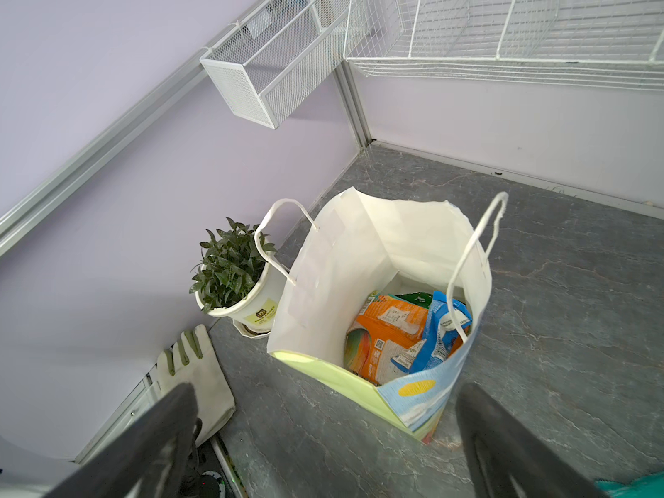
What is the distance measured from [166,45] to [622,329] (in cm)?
78.2

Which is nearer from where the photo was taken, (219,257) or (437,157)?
(219,257)

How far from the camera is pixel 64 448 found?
23.48 inches

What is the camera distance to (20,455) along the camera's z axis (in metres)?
0.33

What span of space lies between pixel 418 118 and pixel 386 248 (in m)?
0.39

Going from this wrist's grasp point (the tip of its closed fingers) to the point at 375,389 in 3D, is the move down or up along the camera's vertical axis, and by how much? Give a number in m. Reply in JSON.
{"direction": "down", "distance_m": 0.050}

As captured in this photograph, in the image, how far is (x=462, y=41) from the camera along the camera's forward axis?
0.45 meters

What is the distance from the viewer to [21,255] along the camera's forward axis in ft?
1.40

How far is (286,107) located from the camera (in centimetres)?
45.3

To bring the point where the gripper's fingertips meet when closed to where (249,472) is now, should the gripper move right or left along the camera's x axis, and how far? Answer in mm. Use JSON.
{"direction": "left", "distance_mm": 134}

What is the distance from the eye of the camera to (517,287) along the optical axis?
1.509 feet

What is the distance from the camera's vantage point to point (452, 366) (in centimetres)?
22.1

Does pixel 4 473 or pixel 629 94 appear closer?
pixel 4 473

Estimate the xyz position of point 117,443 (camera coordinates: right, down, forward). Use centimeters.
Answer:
(-5.4, 4.6, 7.1)

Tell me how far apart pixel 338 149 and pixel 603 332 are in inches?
25.51

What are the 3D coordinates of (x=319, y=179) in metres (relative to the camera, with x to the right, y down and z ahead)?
(-0.035, -0.185, 0.785)

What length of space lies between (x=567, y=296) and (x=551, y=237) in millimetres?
100

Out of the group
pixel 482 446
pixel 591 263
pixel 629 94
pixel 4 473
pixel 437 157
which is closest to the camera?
pixel 482 446

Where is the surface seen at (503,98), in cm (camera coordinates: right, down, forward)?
(30.1, -24.9, 49.2)

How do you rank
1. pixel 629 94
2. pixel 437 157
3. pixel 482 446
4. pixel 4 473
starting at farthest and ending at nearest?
pixel 437 157
pixel 629 94
pixel 4 473
pixel 482 446

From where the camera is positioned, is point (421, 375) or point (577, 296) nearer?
point (421, 375)

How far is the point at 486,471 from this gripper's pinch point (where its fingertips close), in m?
0.05

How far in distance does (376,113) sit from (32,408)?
3.111ft

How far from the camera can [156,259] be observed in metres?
0.57

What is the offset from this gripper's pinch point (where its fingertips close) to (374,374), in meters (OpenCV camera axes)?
(0.060, 0.111, 0.288)

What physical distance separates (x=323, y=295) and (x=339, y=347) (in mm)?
94

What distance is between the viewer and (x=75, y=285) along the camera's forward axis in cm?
49.4
